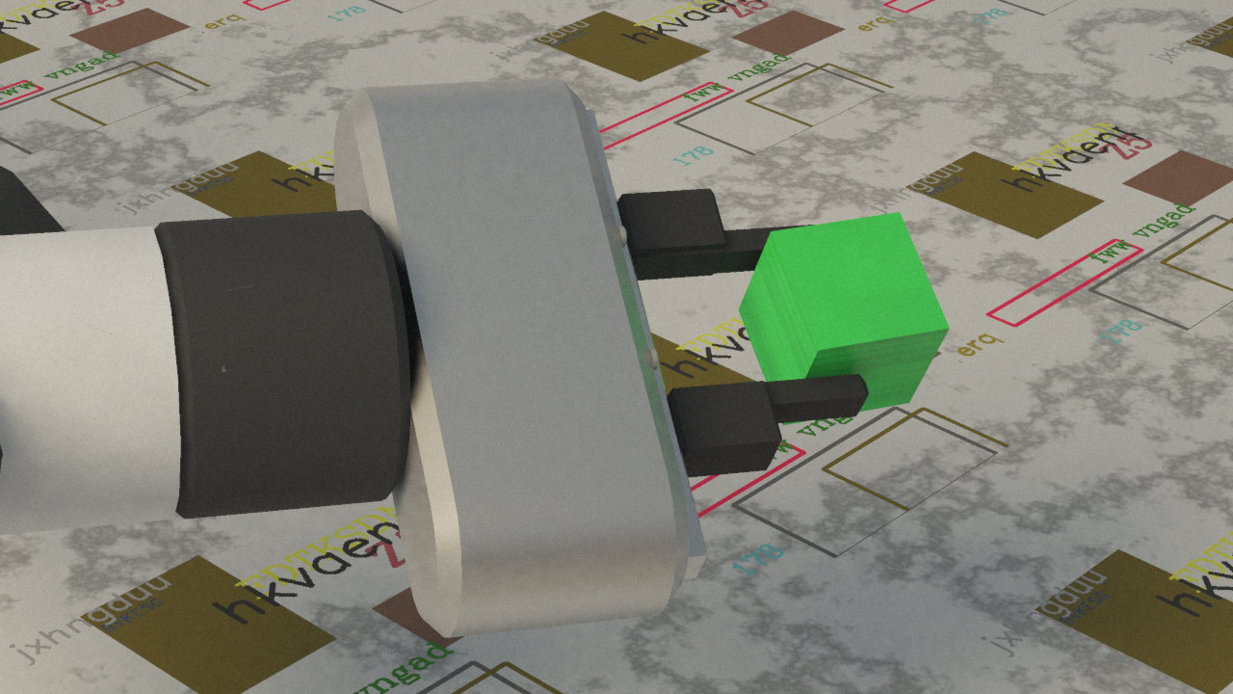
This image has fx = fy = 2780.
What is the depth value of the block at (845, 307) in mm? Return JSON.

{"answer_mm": 650}

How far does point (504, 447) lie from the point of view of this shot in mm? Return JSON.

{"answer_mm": 605}

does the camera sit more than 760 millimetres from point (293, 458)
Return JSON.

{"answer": false}

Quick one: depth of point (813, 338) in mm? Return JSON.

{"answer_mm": 643}

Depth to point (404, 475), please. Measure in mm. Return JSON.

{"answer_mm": 624}

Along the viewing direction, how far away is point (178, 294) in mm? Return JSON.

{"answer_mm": 597}

